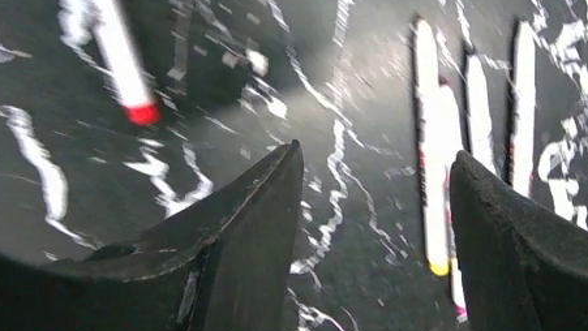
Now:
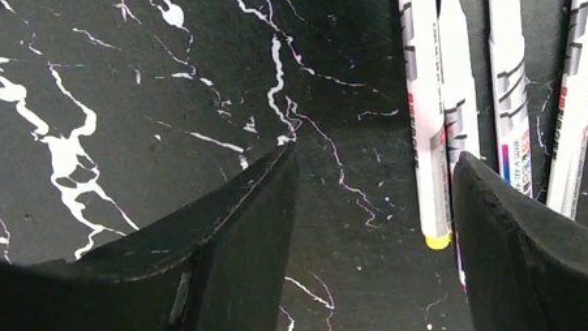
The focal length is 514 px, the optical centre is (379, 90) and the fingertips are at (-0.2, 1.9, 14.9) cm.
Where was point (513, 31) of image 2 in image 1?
[483, 111]
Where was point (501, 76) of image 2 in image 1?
[479, 141]
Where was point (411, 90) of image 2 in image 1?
[422, 149]
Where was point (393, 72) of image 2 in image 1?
[409, 141]
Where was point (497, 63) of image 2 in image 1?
[474, 133]
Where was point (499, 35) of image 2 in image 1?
[474, 114]
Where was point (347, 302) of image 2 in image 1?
out of view
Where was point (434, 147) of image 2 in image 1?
[440, 192]
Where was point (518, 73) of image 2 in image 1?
[488, 139]
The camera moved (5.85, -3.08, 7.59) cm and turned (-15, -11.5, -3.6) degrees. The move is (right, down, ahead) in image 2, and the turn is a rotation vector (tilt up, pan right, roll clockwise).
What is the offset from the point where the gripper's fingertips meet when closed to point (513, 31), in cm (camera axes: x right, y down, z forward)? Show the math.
Match in image 1: (483, 111)
Lens distortion: small
With the camera's turn undone = (483, 111) rotated by (15, 11.5, 3.6) degrees = (604, -18)
Parallax in x = 604 − 513 = 91 px
Pixels from centre = 604 − 379 = 225 px
Depth = (focal length × move right − pixels from centre × move ahead) / parallax = (514 × 5.85 − 225 × 7.59) / 91 = (3006.9 − 1707.75) / 91 = 1299.15 / 91 = 14.3 cm
Right of the camera = (x − centre x) × depth / focal length = (513 − 379) × 14.3 / 514 = 3.7 cm
Down from the camera = (y − centre y) × depth / focal length = (31 − 90) × 14.3 / 514 = -1.6 cm
Offset = (right, down, depth) − fingertips = (3.7, -1.6, 14.3) − (-0.2, 1.9, 14.9) = (3.9, -3.5, -0.6) cm
If I closed now, would that point be between the fingertips? no
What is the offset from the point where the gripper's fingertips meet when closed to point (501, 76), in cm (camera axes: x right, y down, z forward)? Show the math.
Match in image 1: (479, 141)
Lens distortion: small
With the camera's turn undone = (479, 141) rotated by (15, 11.5, 3.6) degrees = (594, 14)
Parallax in x = 594 − 501 = 93 px
Pixels from centre = 594 − 379 = 215 px
Depth = (focal length × move right − pixels from centre × move ahead) / parallax = (514 × 5.85 − 215 × 7.59) / 93 = (3006.9 − 1631.85) / 93 = 1375.05 / 93 = 14.8 cm
Right of the camera = (x − centre x) × depth / focal length = (501 − 379) × 14.8 / 514 = 3.5 cm
Down from the camera = (y − centre y) × depth / focal length = (76 − 90) × 14.8 / 514 = -0.4 cm
Offset = (right, down, depth) − fingertips = (3.5, -0.4, 14.8) − (-0.2, 1.9, 14.9) = (3.7, -2.3, -0.1) cm
If I closed now, would that point be between the fingertips? no
